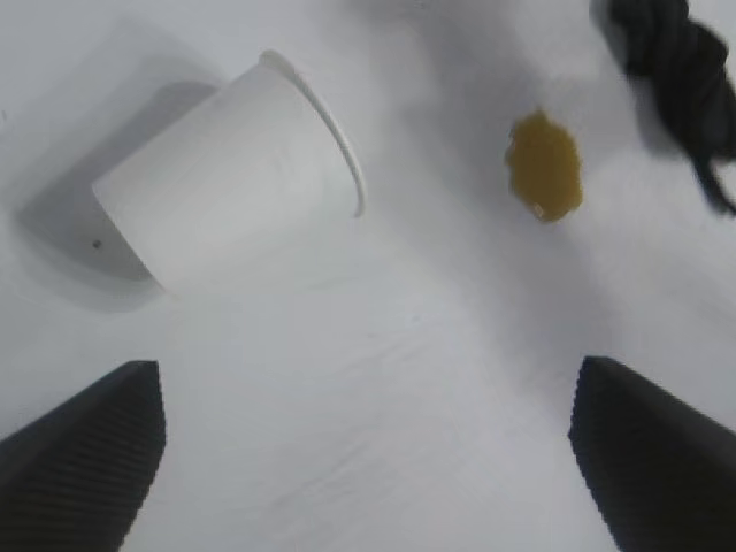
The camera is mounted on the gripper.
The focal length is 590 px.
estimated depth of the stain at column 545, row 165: 28.9 centimetres
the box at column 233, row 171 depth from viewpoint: not in view
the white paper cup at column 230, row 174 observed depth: 18.1 centimetres
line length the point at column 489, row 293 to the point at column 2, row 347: 19.5 centimetres
